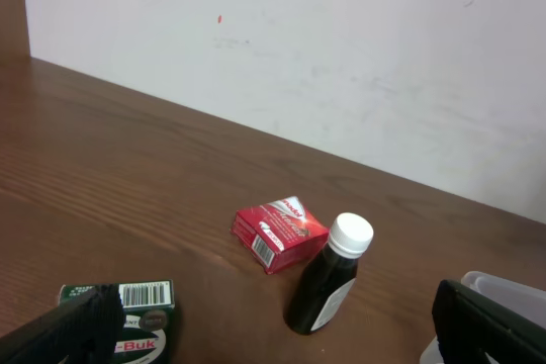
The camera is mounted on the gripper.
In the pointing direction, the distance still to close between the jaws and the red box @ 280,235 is twenty centimetres.
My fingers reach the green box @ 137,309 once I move eight centimetres left, nine centimetres down and seven centimetres forward.
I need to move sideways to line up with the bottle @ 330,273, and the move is five centimetres right.
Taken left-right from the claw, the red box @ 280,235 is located one centimetre right.
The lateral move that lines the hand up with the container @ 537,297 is twenty-one centimetres right.
